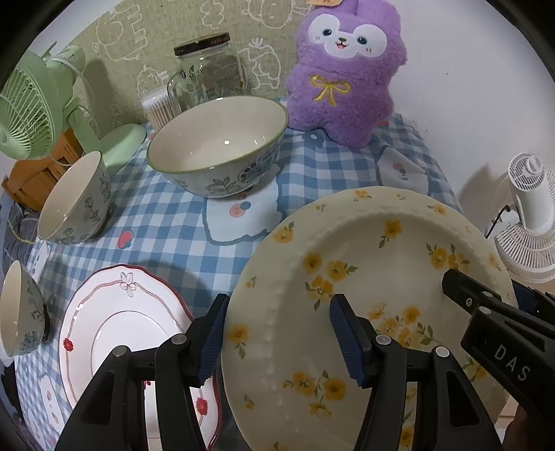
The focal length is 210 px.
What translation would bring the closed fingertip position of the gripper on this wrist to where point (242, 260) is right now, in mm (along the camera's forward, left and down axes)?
(41, 30, -21)

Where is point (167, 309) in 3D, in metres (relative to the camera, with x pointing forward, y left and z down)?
(0.125, 0.076, 0.045)

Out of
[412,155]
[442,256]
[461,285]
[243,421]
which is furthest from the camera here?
[412,155]

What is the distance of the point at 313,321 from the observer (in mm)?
114

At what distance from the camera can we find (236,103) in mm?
184

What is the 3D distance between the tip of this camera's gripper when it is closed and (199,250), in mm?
89

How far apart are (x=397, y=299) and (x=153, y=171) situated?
0.302 m

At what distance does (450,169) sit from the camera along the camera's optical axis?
0.367 m

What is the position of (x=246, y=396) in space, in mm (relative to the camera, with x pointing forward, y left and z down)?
(78, 15, 69)

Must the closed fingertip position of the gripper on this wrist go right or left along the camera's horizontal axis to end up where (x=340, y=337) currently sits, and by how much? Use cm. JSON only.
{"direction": "right", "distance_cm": 3.0}

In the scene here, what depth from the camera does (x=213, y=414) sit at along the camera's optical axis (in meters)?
0.089

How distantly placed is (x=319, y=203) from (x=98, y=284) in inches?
7.59

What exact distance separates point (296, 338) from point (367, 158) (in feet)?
0.686

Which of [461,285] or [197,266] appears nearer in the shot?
[461,285]

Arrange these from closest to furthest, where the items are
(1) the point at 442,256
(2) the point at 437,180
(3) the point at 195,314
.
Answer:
(1) the point at 442,256 < (3) the point at 195,314 < (2) the point at 437,180

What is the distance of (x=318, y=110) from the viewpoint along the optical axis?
8.10 inches

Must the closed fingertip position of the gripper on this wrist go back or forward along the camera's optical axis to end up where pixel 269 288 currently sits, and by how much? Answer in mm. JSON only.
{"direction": "back", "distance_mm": 24}

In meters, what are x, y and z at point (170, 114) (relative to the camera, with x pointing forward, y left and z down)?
(0.255, 0.170, -0.198)

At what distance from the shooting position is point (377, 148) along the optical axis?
0.745ft

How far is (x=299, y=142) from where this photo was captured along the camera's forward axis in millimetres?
234

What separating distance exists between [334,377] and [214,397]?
0.226ft

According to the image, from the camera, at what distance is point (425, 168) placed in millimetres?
211

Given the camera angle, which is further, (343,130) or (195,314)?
(343,130)

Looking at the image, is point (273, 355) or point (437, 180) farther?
point (437, 180)

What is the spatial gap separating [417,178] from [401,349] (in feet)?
0.670

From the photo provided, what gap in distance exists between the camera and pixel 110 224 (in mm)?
200
